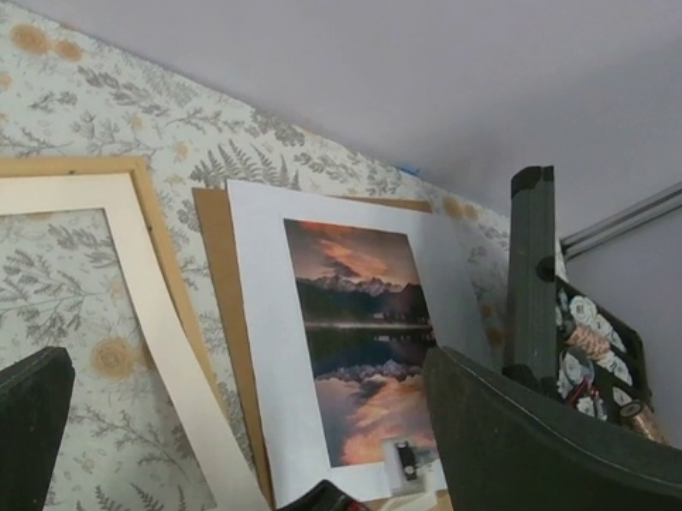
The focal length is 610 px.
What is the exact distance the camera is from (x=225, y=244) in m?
0.650

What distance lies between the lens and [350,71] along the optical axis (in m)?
0.740

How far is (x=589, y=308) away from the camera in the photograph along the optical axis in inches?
36.58

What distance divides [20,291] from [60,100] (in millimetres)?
219

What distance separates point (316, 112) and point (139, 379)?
16.89 inches

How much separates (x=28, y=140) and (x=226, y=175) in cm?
21.8

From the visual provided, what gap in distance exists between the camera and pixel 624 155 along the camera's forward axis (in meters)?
0.926

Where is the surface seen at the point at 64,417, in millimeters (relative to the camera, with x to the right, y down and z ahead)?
(-64, 37, 131)

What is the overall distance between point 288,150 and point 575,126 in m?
0.387

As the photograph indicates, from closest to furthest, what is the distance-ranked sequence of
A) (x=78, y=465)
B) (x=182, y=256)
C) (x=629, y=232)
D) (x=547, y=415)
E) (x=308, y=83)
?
(x=547, y=415) < (x=78, y=465) < (x=182, y=256) < (x=308, y=83) < (x=629, y=232)

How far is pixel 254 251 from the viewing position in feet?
2.196

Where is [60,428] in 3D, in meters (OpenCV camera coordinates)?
(-0.063, 0.039, 0.128)

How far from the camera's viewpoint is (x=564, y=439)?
0.090m

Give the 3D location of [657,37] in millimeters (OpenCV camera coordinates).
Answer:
(348, -242, 733)

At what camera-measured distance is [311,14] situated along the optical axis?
26.12 inches

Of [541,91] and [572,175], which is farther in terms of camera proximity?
[572,175]

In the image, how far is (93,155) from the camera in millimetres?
595

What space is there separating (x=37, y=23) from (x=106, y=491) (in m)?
0.489

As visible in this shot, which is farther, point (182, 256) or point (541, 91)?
point (541, 91)

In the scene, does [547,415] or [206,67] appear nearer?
[547,415]

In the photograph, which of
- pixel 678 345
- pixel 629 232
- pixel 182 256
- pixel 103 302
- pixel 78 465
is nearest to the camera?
pixel 78 465

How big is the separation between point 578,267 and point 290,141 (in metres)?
0.603

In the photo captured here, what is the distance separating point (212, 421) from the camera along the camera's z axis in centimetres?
55.0
